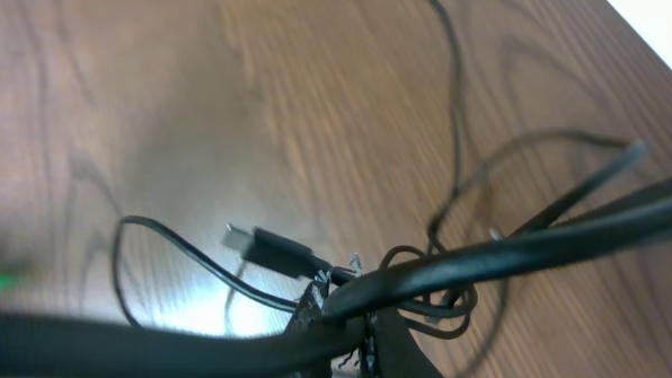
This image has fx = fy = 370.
Distance from the spot at (511, 290) to the spot at (399, 108)?
a. 0.190 m b. 0.126 m
a
Give me the direct distance from the spot at (613, 90) to the spot at (180, 262).
a. 1.883 m b. 0.435 m c. 3.921 m d. 0.905 m
b
What depth does the camera see the spot at (399, 108) at?
a. 0.095 m b. 0.148 m c. 0.230 m d. 0.357 m
d
